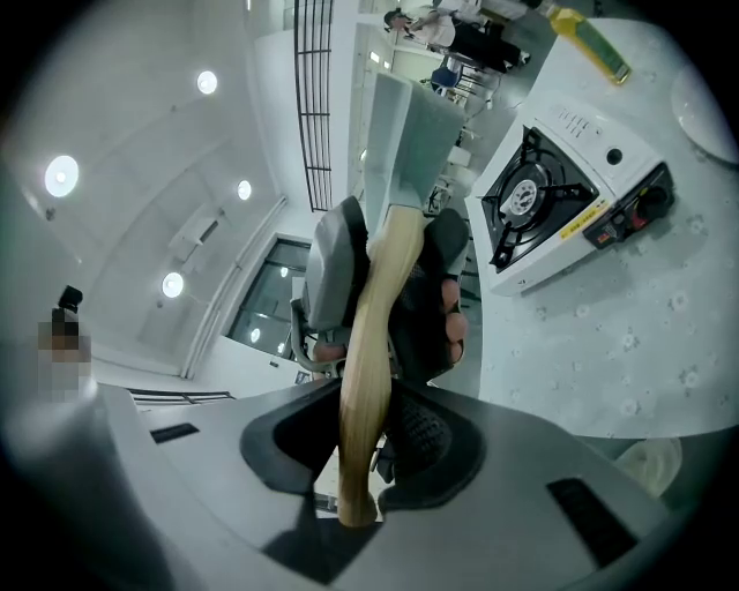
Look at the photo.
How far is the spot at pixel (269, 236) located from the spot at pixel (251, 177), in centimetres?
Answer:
My estimate is 145 cm.
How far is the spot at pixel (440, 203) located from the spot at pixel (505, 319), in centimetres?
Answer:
My estimate is 303 cm.
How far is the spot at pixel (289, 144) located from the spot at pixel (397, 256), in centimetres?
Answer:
My estimate is 453 cm.
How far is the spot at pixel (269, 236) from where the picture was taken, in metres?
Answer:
3.87 m.
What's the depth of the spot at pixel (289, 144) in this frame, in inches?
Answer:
Estimated at 113 in.
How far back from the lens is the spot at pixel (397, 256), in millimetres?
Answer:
I'd estimate 90 mm.
